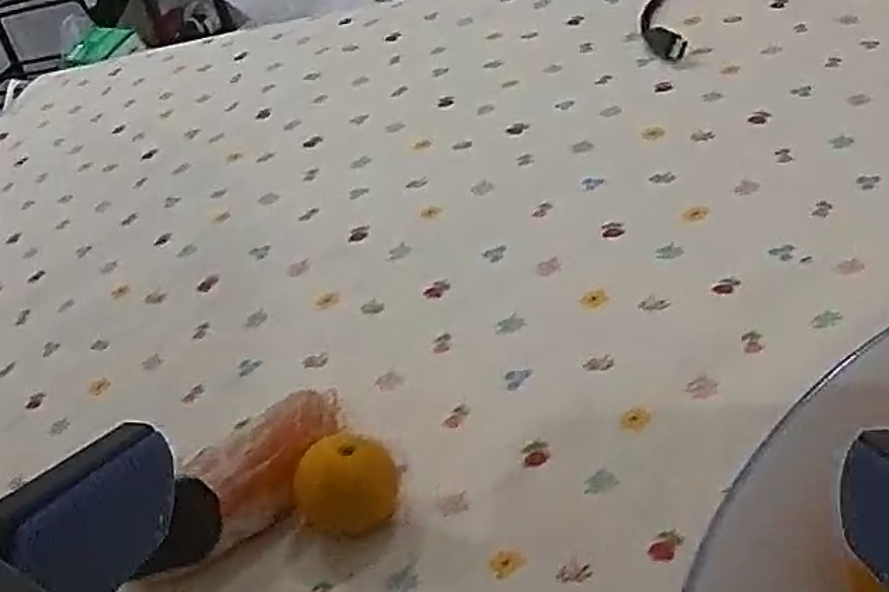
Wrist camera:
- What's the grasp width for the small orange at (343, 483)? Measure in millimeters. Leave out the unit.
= 25
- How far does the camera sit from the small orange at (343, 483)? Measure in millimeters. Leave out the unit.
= 236
